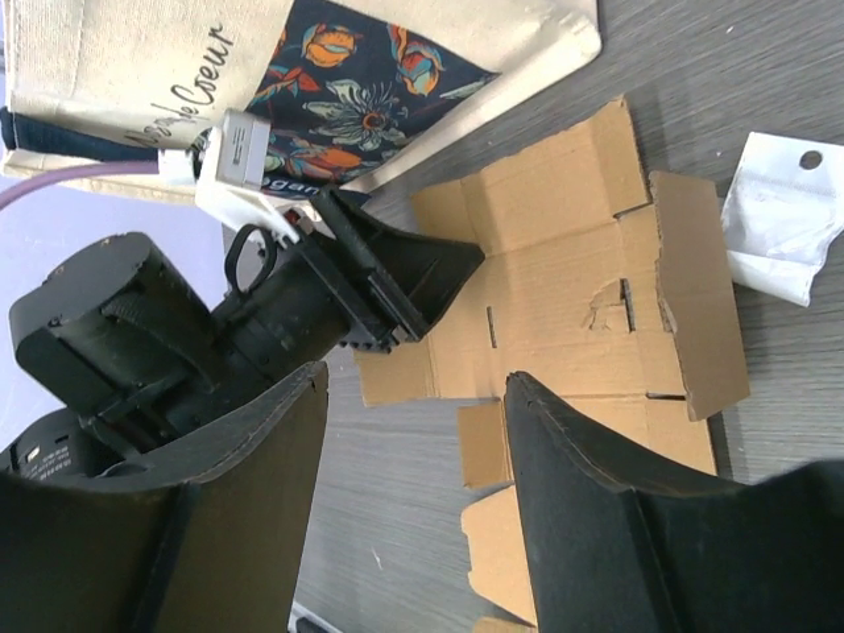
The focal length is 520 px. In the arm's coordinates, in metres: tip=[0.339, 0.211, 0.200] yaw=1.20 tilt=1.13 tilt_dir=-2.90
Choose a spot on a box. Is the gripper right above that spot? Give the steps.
Box: at (599, 296)
Spot straight below the gripper: (692, 343)
Offset right in the picture ≈ -0.054 m
Offset up in the picture ≈ 0.024 m
Picture right, in the arm's axes = (cos(yaw), sin(yaw)) = (cos(1.20), sin(1.20)) = (0.362, 0.932)
Picture up, in the arm's axes = (-sin(yaw), cos(yaw)) = (-0.932, 0.362)
Move = offset right × picture right + offset up × picture up = -0.054 × (0.362, 0.932) + 0.024 × (-0.932, 0.362) = (-0.042, -0.042) m
Goal = tip + move = (0.339, 0.211) + (-0.042, -0.042) = (0.297, 0.169) m
Length of the move = √((-0.042)² + (-0.042)²) = 0.059 m
Lined up (within 0.02 m)? 0.059 ≥ 0.02, so no
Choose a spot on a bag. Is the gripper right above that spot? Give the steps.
Bag: at (367, 86)
Spot straight below the gripper: (692, 343)
Offset right in the picture ≈ -0.138 m
Offset up in the picture ≈ 0.144 m
Picture right, in the arm's axes = (cos(yaw), sin(yaw)) = (cos(1.20), sin(1.20)) = (0.362, 0.932)
Picture up, in the arm's axes = (-sin(yaw), cos(yaw)) = (-0.932, 0.362)
Move = offset right × picture right + offset up × picture up = -0.138 × (0.362, 0.932) + 0.144 × (-0.932, 0.362) = (-0.184, -0.076) m
Goal = tip + move = (0.339, 0.211) + (-0.184, -0.076) = (0.155, 0.135) m
Length of the move = √((-0.184)² + (-0.076)²) = 0.199 m
Lined up (within 0.02 m)? 0.199 ≥ 0.02, so no
